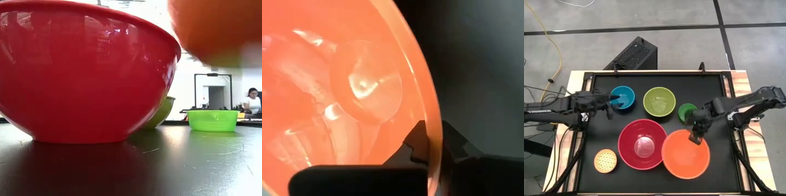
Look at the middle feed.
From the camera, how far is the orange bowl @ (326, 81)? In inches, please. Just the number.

7

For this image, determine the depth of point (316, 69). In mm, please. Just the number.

173

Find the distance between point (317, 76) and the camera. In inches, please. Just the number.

7

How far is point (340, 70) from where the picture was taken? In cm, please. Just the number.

16

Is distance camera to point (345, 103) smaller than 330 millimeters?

Yes

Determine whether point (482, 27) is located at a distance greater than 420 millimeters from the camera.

No

